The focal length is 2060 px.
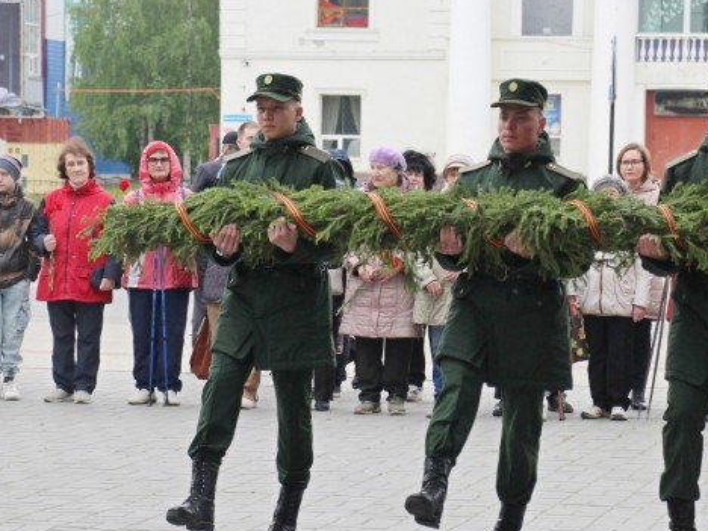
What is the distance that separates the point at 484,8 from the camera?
5462 centimetres

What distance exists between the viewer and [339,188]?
8.57 meters

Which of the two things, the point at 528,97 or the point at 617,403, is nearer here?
the point at 528,97

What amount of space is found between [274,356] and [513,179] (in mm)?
1246

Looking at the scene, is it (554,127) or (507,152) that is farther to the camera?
(554,127)

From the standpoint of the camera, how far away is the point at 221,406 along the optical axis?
8637mm

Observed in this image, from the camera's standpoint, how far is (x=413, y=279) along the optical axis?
27.8 ft

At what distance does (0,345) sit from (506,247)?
314 inches

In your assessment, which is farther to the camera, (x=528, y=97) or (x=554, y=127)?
(x=554, y=127)

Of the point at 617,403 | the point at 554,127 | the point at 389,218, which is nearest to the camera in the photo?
the point at 389,218

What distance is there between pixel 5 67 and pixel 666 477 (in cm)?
6229

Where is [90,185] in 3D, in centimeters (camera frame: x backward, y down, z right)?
(-1545, -60, -198)

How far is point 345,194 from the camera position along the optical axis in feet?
27.5

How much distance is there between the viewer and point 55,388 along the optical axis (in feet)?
53.0

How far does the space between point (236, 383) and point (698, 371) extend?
195 cm

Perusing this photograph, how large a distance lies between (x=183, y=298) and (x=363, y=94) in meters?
40.9

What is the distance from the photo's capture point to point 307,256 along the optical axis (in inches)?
337

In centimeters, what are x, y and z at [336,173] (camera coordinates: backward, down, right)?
(-883, -40, -7)

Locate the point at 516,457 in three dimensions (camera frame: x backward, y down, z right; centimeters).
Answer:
(-845, 79, 67)

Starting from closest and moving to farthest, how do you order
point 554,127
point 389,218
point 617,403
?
1. point 389,218
2. point 617,403
3. point 554,127

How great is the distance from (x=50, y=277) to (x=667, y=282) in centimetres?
513

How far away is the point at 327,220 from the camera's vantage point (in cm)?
829

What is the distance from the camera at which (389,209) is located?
27.0ft
